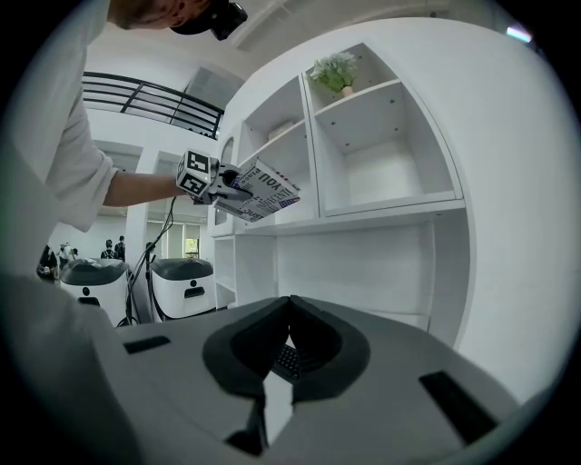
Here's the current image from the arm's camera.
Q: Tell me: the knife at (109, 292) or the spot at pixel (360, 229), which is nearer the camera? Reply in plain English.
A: The camera can't see the knife from here.
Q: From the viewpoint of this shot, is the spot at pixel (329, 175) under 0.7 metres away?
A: yes
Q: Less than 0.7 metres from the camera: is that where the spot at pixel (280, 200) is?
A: yes
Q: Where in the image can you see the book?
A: (264, 191)
